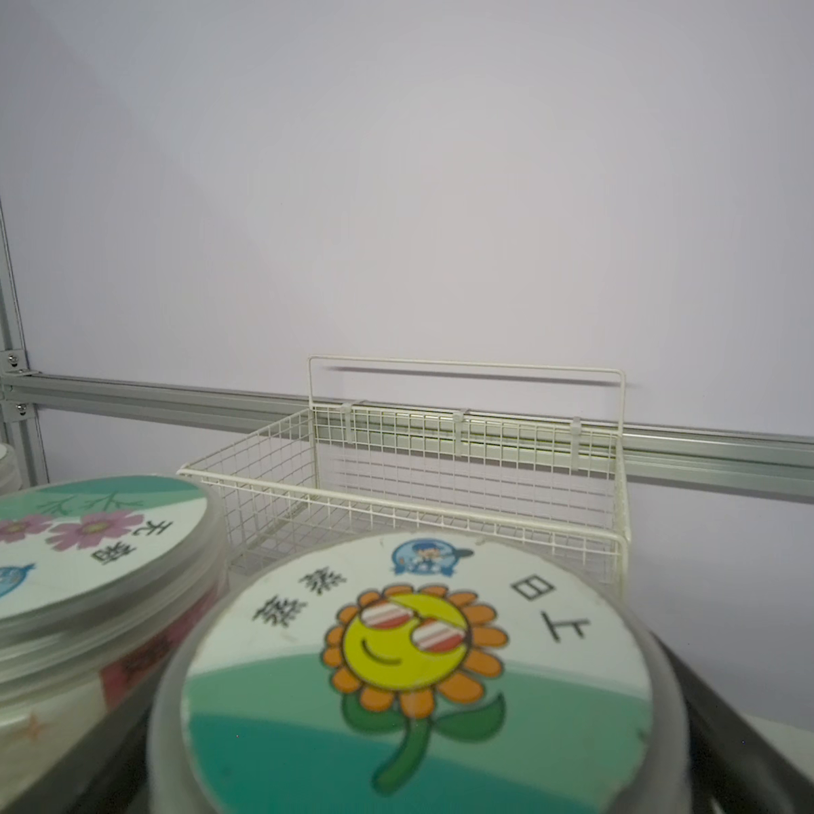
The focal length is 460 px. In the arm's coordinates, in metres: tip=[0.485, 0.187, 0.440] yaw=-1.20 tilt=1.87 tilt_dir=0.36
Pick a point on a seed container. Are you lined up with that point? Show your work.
Seed container: at (416, 671)
Where the gripper would land, going straight down: (415, 657)
Offset right in the picture ≈ 0.001 m
Offset up in the picture ≈ -0.023 m
Picture right, in the arm's axes = (cos(yaw), sin(yaw)) = (cos(-1.20), sin(-1.20)) = (0.362, -0.932)
Picture up, in the arm's axes = (-sin(yaw), cos(yaw)) = (0.932, 0.362)
Move = offset right * picture right + offset up * picture up = 0.001 * (0.362, -0.932) + (-0.023) * (0.932, 0.362) = (-0.021, -0.009) m
New position = tip + move = (0.485, 0.187) + (-0.021, -0.009) = (0.464, 0.178) m
Length of the move = sqrt((-0.021)^2 + (-0.009)^2) = 0.023 m
Lined up (within 0.02 m)? 0.023 >= 0.02, so no
